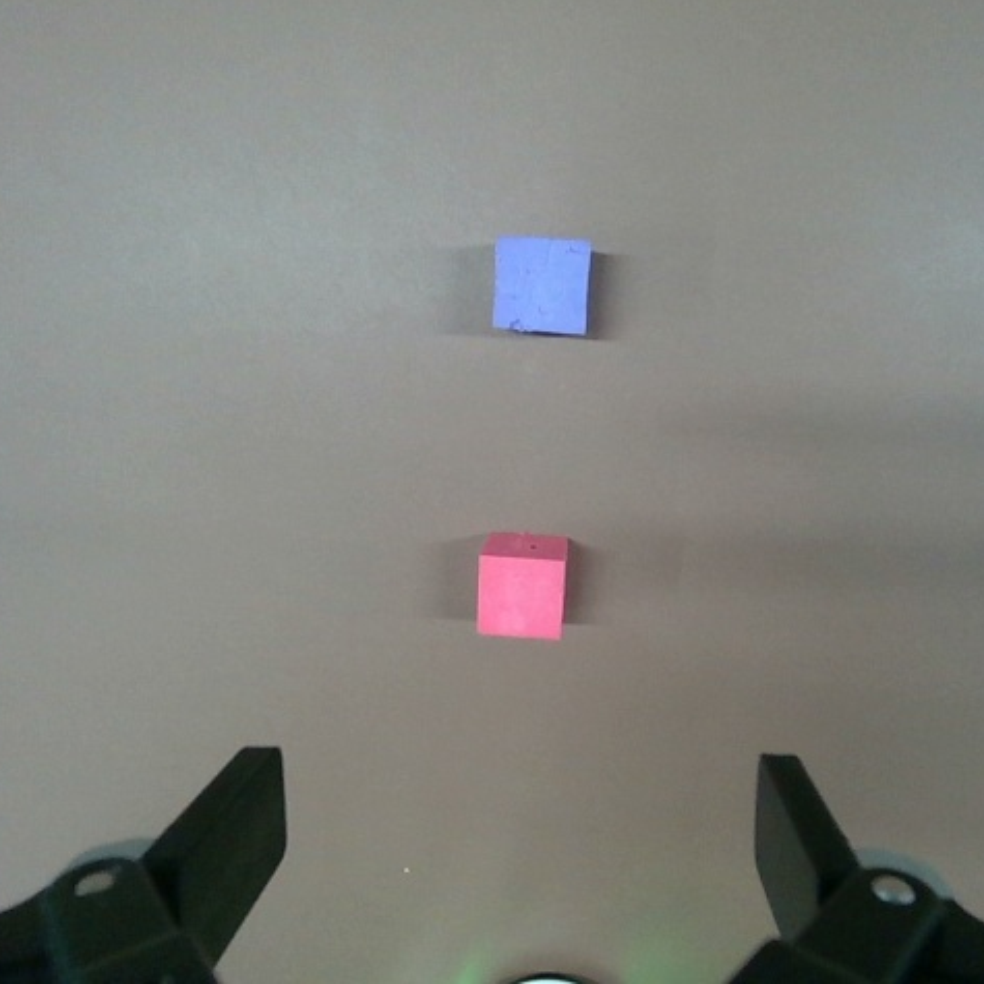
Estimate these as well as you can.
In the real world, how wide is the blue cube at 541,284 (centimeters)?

5.9 centimeters.

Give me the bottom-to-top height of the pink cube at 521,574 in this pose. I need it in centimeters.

5.7 centimeters.

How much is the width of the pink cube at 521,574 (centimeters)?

6.0 centimeters.

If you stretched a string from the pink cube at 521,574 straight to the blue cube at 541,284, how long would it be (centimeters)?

19.7 centimeters.

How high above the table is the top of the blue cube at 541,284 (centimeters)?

5.8 centimeters.

